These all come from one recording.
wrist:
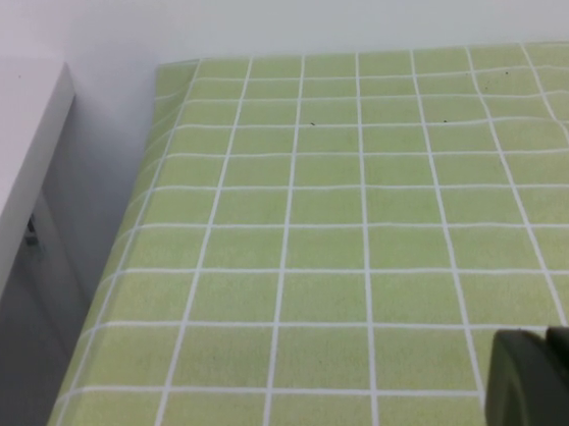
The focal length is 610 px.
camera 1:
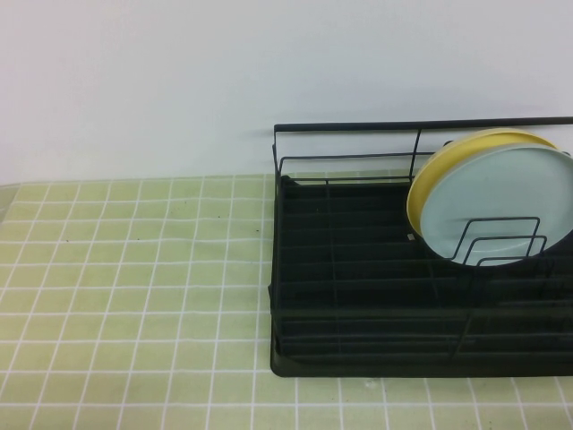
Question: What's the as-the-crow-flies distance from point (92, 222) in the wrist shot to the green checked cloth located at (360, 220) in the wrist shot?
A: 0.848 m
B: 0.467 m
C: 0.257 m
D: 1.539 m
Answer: B

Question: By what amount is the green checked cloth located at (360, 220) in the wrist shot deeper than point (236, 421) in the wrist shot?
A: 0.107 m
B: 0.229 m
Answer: A

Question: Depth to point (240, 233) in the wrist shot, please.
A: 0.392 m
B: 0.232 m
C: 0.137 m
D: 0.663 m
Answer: A

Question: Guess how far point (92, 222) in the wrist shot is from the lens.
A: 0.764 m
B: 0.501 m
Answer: A

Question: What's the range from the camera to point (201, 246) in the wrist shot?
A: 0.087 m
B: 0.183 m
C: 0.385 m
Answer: C

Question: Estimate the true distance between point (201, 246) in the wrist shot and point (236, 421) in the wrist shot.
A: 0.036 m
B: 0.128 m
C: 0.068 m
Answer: B

